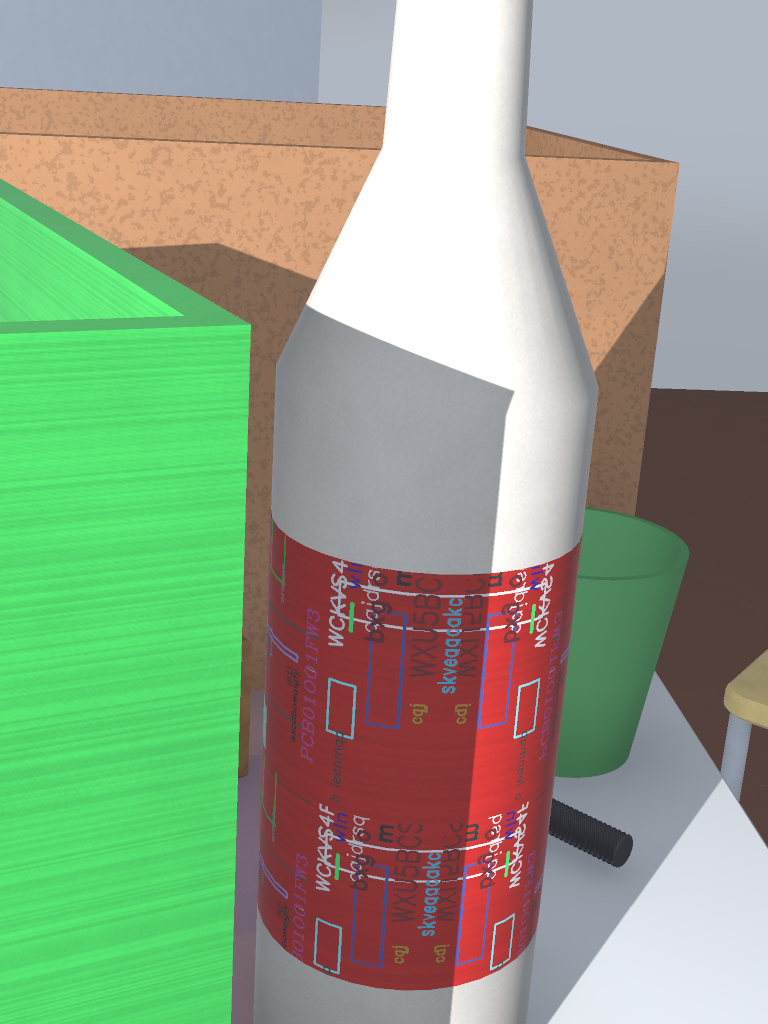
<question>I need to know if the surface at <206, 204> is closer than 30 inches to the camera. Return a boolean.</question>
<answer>True</answer>
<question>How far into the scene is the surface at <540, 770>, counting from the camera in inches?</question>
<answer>13.3</answer>
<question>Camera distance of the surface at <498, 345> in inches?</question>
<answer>11.6</answer>
